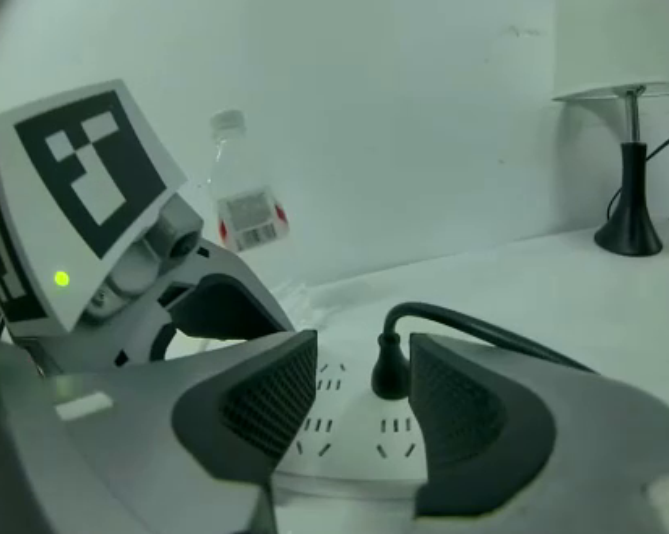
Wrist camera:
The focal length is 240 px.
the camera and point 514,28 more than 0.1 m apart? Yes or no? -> Yes.
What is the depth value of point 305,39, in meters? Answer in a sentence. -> The distance from the camera to point 305,39 is 0.236 m.
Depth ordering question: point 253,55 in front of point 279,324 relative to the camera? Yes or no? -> No.
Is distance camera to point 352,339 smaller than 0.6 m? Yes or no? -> Yes.
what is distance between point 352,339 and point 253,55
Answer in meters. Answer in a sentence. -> In the real scene, point 352,339 and point 253,55 are separated by 0.374 m, point to point.
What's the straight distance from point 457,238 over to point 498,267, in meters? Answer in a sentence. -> Point 457,238 and point 498,267 sit about 0.073 m from each other.
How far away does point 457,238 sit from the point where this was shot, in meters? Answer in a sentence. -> The distance from the camera to point 457,238 is 0.316 m.
